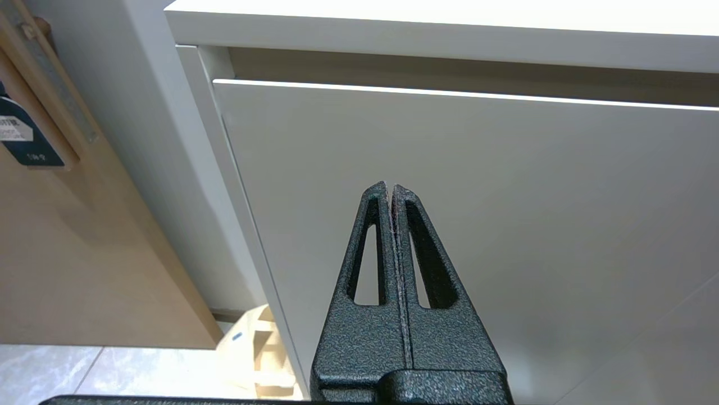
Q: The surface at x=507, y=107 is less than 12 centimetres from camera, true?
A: No.
